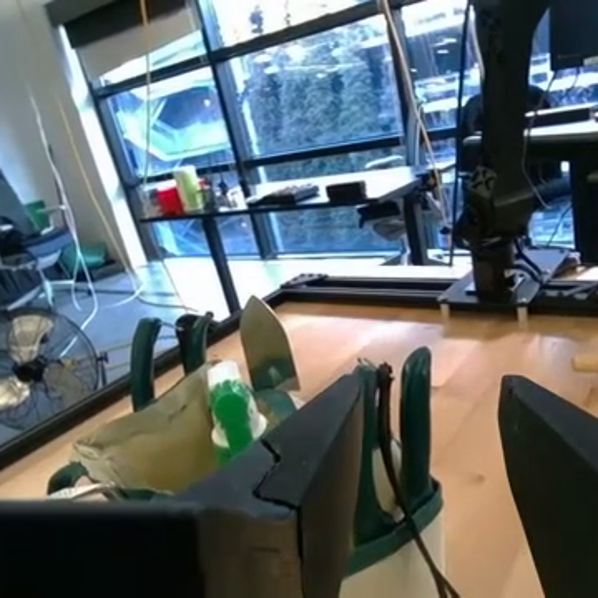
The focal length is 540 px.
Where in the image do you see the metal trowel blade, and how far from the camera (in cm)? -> (266, 339), 33.8 cm
